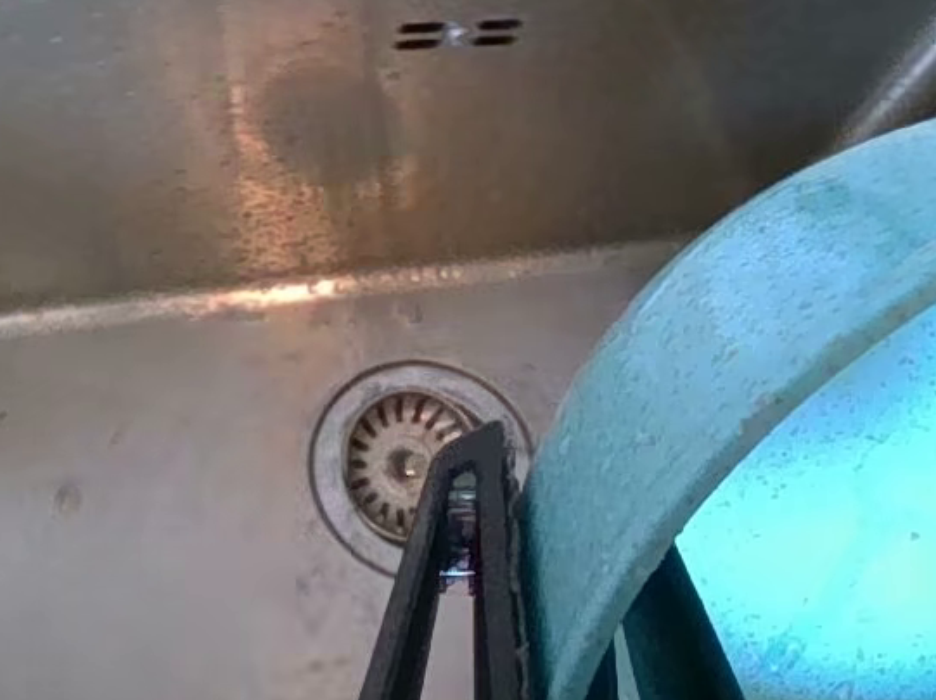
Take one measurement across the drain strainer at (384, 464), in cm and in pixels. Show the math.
Physical span: about 10.9 cm
Edge pixels: (323, 518), (480, 382)
Apparent span = sqrt((480 - 323)^2 + (518 - 382)^2) = 208 px
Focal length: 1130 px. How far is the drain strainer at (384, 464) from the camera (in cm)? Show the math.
Depth = focal length * physical span / apparent span = 1130 * 10.9 / 208 = 59.2 cm
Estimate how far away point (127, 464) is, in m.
0.533
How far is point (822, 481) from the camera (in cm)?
16.0
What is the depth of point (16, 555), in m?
0.513
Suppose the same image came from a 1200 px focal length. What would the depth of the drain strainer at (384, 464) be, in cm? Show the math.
Depth = focal length * physical span / apparent span = 1200 * 10.9 / 208 = 62.9 cm
